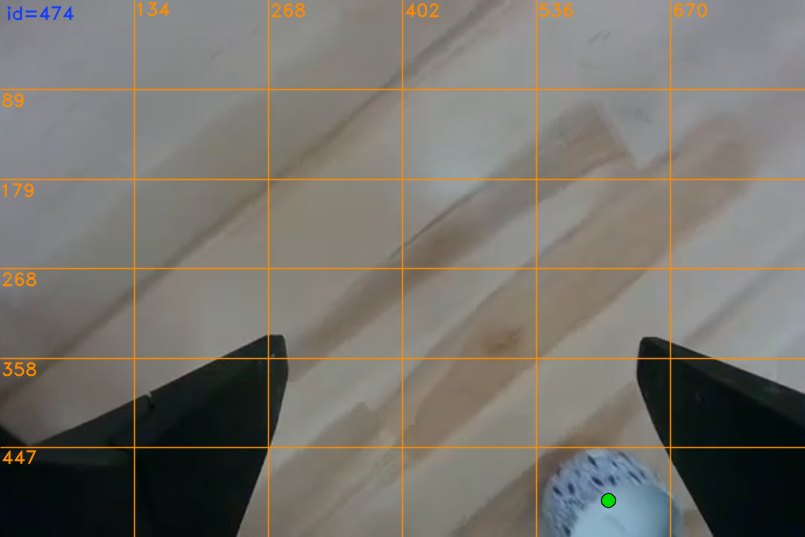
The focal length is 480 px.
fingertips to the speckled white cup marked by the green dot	16 cm
